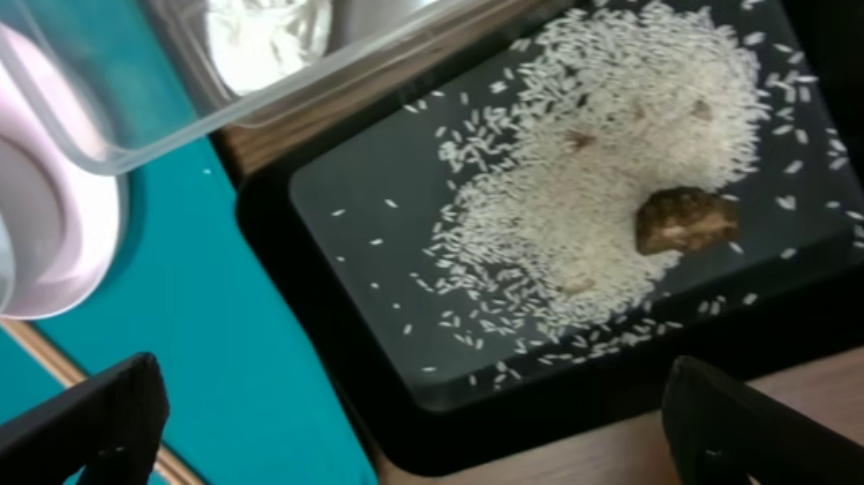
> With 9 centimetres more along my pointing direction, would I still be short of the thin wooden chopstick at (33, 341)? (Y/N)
Y
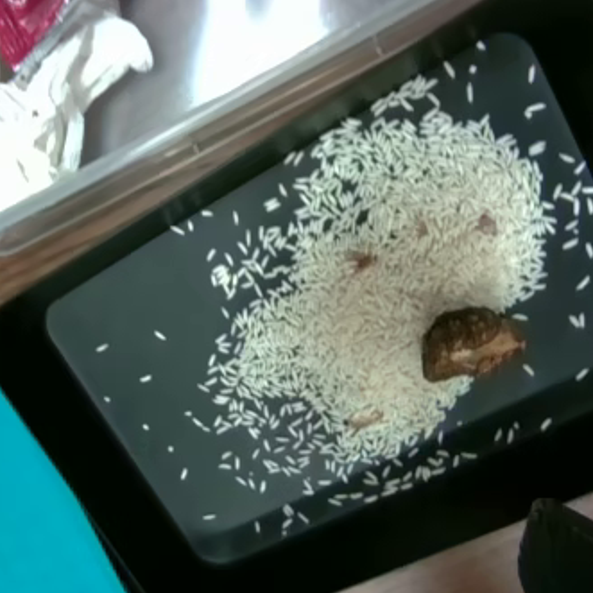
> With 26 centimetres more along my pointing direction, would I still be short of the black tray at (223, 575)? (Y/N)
N
